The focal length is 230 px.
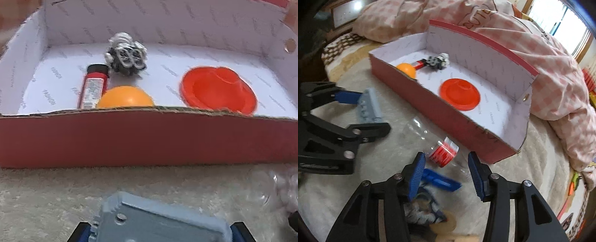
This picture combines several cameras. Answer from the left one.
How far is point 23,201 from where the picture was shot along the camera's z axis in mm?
119

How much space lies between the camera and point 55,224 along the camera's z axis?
113mm

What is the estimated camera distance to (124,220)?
3.63 inches

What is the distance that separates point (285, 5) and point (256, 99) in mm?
136

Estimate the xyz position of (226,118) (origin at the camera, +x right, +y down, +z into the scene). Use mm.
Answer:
(40, -2, 116)

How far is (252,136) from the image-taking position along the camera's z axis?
0.13m

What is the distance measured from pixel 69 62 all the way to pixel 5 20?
0.339 ft

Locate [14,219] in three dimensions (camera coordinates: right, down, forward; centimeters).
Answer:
(-8.1, 5.4, 11.1)

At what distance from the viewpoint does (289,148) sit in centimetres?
14.5

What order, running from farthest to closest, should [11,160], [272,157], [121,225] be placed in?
1. [272,157]
2. [11,160]
3. [121,225]

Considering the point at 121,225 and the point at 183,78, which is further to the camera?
the point at 183,78

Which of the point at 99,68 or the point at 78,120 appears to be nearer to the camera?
the point at 78,120

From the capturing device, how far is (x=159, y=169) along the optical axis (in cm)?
14.6

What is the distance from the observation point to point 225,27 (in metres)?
0.25

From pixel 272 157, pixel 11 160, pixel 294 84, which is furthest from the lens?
pixel 294 84

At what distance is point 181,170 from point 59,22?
200mm

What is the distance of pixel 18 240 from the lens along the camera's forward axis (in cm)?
10.3

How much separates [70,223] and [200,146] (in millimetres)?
88

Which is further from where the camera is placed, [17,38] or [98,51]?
[98,51]

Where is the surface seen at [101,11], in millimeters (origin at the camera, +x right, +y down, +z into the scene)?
(-50, -118, 223)

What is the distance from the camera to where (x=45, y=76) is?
0.663 feet

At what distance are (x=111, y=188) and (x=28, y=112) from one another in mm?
96

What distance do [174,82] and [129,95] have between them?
81 millimetres
